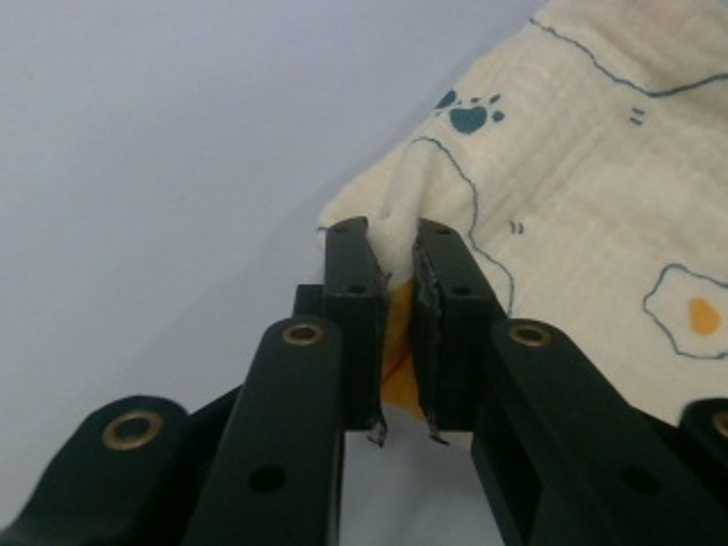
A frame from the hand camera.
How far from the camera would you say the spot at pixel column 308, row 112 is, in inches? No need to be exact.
6 in
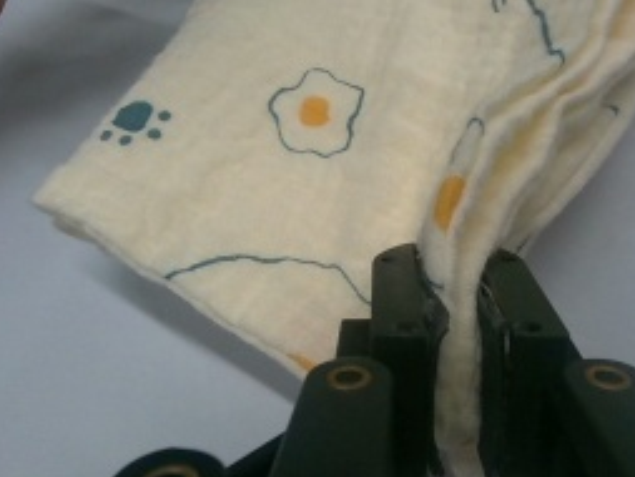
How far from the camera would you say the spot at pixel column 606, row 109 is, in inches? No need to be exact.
4 in
